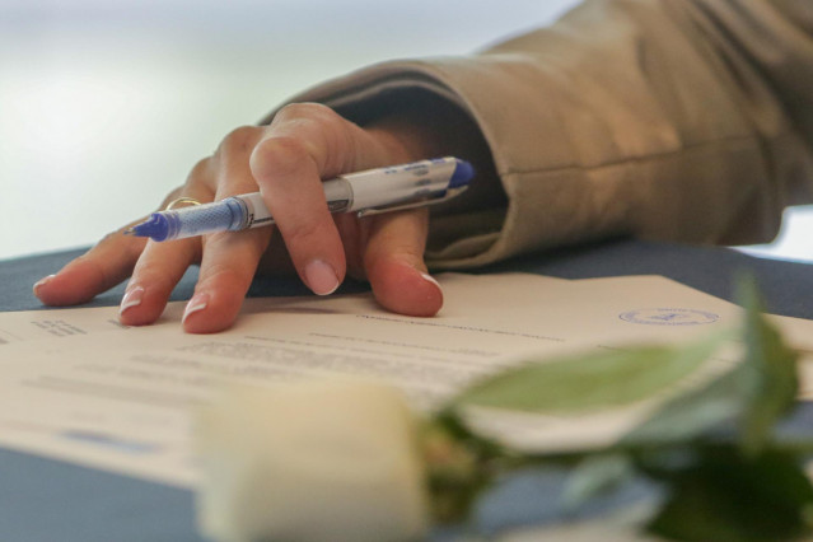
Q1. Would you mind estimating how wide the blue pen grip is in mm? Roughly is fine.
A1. 10 mm

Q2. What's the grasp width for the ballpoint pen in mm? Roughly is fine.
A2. 11 mm

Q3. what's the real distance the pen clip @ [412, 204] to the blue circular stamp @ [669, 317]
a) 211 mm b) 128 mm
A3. b)

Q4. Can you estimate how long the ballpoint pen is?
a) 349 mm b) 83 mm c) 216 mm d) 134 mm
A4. d)

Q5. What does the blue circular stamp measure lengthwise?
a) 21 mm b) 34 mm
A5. b)

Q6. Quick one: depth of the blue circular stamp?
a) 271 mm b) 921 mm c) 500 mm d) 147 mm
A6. c)

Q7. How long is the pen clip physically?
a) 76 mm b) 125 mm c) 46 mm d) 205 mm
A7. c)

